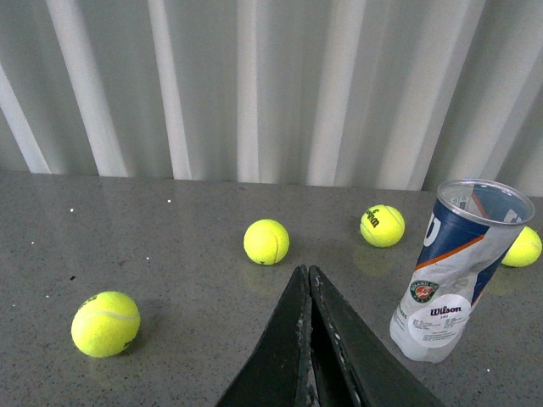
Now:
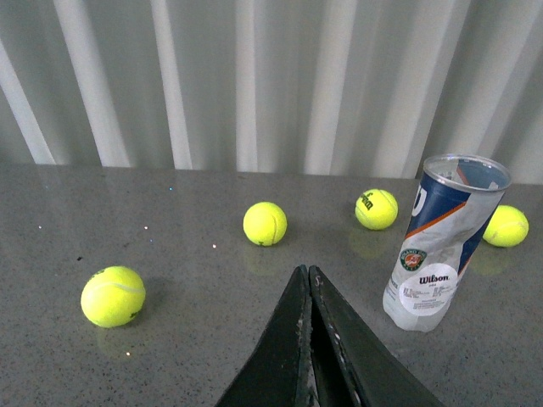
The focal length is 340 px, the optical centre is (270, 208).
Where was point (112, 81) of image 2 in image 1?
[109, 90]
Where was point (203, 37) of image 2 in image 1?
[203, 45]
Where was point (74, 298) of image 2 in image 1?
[65, 323]
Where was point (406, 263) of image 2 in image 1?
[417, 294]
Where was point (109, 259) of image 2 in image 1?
[104, 279]
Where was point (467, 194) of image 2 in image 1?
[485, 227]
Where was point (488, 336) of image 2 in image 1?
[501, 367]
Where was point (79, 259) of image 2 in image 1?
[72, 278]
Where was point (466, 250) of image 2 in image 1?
[480, 280]
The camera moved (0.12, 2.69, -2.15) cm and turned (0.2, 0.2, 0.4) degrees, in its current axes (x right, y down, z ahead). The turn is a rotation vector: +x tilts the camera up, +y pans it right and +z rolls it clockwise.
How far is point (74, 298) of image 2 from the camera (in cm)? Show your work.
In image 1: (65, 323)
Lens distortion: small
Corrected for the turn = (65, 323) rotated by (-0.2, -0.2, -0.4) degrees = (64, 326)
Shift in y = 326 - 298 = 28 px
Pixels from centre = 326 - 208 = 118 px
Depth = (focal length · move down - pixels from centre · move ahead) / shift = (340 · 2.69 - 118 · (-2.15)) / 28 = (914.6 - (-253.7)) / 28 = 1168.3 / 28 = 41.7 cm
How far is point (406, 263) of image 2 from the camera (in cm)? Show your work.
In image 1: (417, 294)
Lens distortion: small
Corrected for the turn = (417, 294) rotated by (-0.2, -0.2, -0.4) degrees = (416, 294)
Shift in y = 294 - 263 = 31 px
Pixels from centre = 294 - 208 = 86 px
Depth = (focal length · move down - pixels from centre · move ahead) / shift = (340 · 2.69 - 86 · (-2.15)) / 31 = (914.6 - (-184.9)) / 31 = 1099.5 / 31 = 35.5 cm
